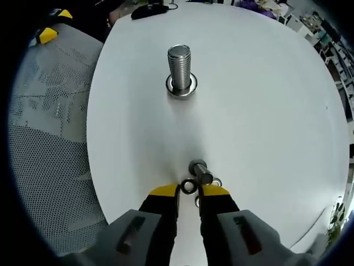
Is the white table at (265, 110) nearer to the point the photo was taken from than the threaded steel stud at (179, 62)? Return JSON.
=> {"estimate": false}
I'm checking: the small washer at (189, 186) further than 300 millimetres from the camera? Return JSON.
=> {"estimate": false}
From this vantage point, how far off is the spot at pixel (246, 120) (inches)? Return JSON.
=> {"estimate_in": 5}
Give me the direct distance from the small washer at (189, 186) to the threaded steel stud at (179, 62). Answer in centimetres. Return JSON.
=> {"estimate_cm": 13}
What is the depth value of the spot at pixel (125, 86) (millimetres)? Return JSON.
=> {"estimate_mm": 150}
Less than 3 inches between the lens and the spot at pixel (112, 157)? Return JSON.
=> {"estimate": false}
